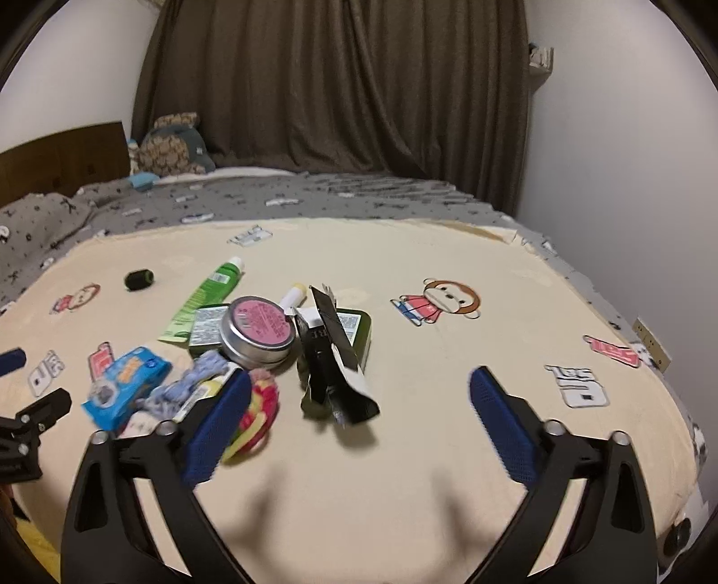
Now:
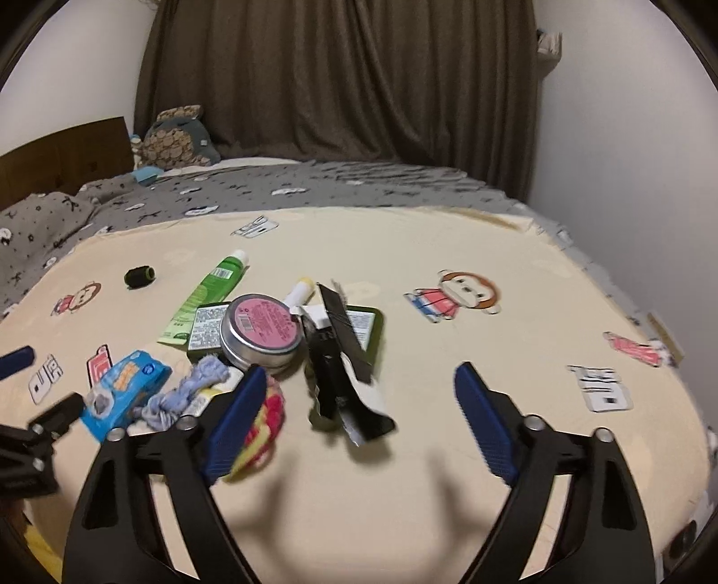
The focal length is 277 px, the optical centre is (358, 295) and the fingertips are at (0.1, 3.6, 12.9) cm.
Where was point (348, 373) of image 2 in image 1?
[338, 364]
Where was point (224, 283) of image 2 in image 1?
[222, 287]
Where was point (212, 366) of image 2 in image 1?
[212, 360]
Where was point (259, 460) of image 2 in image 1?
[255, 445]
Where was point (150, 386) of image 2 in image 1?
[152, 378]
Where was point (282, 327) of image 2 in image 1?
[278, 327]
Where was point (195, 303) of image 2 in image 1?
[195, 305]
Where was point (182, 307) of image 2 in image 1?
[182, 308]
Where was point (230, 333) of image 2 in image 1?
[230, 330]
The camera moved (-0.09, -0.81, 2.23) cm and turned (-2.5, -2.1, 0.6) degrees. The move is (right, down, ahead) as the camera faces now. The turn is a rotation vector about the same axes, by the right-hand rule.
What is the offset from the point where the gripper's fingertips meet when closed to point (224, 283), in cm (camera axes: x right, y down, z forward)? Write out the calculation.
In image 1: (222, 287)
Lens distortion: too large to triangulate
Depth by eye ≈ 30.0 cm
Right of the camera ≈ -15.8 cm
Down from the camera ≈ -1.5 cm
From the fingertips = (right, down, depth) - fingertips = (-15.8, -1.5, 30.0) - (0.1, 3.6, 12.9) = (-15.9, -5.1, 17.1) cm
Would the fingertips close on that exact spot? no
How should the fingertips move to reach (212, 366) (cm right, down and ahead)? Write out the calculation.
In image 1: (212, 360)
Lens distortion: too large to triangulate
Depth by eye ≈ 17.6 cm
Right of the camera ≈ -10.6 cm
Down from the camera ≈ 5.1 cm
From the fingertips = (right, down, depth) - fingertips = (-10.6, 5.1, 17.6) - (0.1, 3.6, 12.9) = (-10.7, 1.5, 4.7) cm
Would the fingertips close on that exact spot? no
